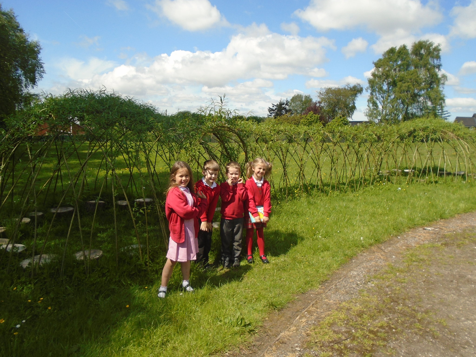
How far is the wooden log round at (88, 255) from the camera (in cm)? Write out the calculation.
Endpoints: (74, 255), (102, 253)
True size ~ 34.7 cm
Size in the image = sqrt((102 - 74)**2 + (255 - 253)**2) = 28 px
Focal length ~ 330 px
Depth = focal length * true size / size in the image = 330 * 34.7 / 28 = 409.0 cm
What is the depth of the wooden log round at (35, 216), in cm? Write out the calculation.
Endpoints: (28, 214), (43, 216)
True size ~ 26.6 cm
Size in the image = sqrt((43 - 28)**2 + (216 - 214)**2) = 15 px
Depth = focal length * true size / size in the image = 330 * 26.6 / 15 = 585.2 cm
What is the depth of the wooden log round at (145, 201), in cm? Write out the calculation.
Endpoints: (134, 201), (153, 201)
True size ~ 36.8 cm
Size in the image = 153 - 134 = 19 px
Depth = focal length * true size / size in the image = 330 * 36.8 / 19 = 639.2 cm
